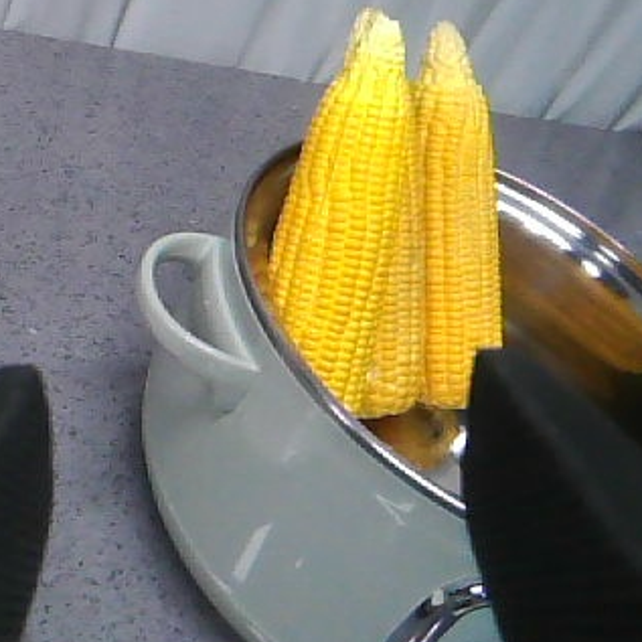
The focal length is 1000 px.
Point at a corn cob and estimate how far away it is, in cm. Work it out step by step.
Pixel: (335, 233)
Opposite edges: (289, 195), (398, 218)
Apparent size = √((398 − 289)² + (218 − 195)²) = 111 px
Real size ≈ 4.5 cm
Depth = focal length × real size ÷ apparent size = 1000 × 4.5 ÷ 111 = 40.5 cm
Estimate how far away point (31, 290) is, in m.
0.512
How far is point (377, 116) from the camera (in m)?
0.401
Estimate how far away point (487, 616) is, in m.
0.328
